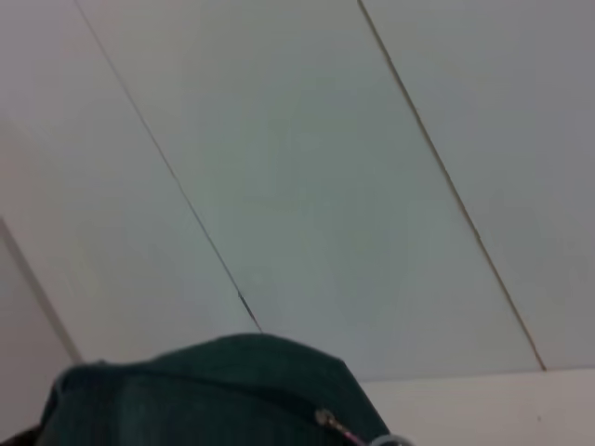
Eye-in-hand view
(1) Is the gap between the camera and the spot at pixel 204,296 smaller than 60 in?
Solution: Yes
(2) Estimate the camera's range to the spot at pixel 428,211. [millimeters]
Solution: 499 mm, roughly.
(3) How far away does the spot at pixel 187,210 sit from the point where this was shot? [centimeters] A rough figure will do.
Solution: 74 cm, roughly.
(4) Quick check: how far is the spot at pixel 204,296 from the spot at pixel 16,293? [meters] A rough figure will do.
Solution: That's roughly 0.66 m.
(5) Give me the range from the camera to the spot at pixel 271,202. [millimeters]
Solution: Depth: 626 mm.
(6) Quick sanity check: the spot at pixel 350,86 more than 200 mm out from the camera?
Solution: Yes
